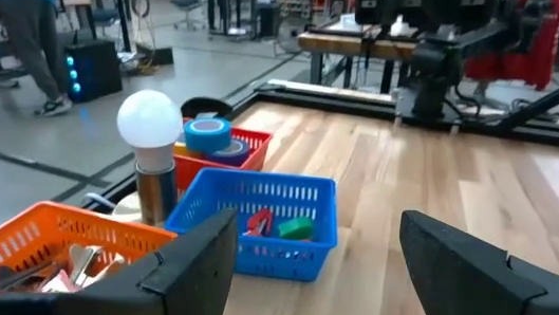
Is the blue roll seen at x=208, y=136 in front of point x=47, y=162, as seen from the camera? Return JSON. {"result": true}
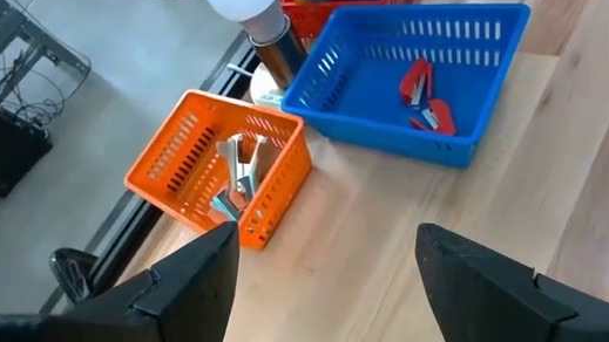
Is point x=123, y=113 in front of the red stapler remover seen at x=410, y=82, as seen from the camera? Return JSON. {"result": false}
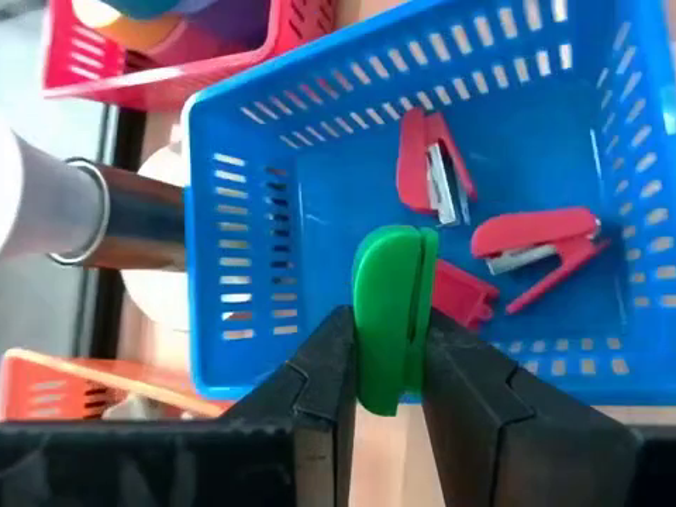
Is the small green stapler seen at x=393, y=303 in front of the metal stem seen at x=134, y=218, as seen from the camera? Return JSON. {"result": true}
